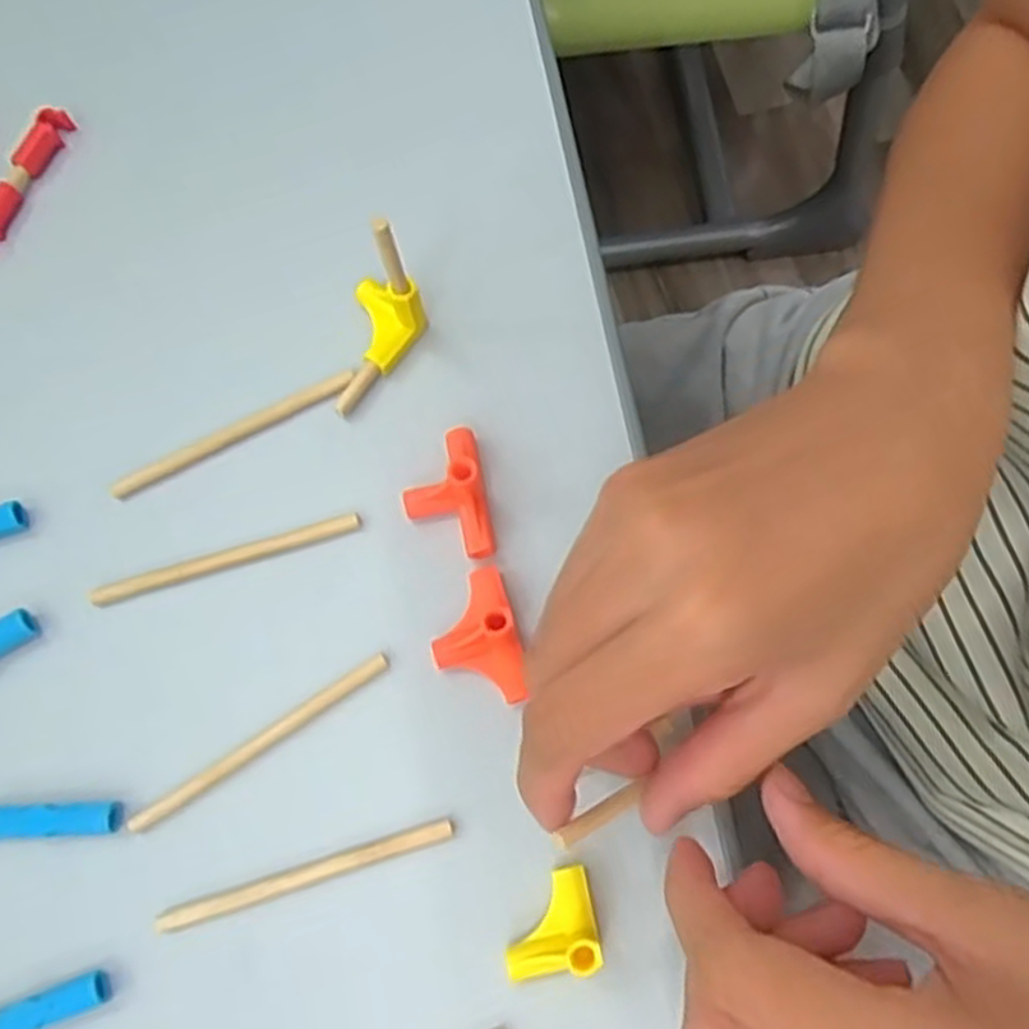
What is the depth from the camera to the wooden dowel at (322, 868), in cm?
26.4
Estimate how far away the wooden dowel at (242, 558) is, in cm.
29.4
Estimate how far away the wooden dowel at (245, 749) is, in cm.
27.6
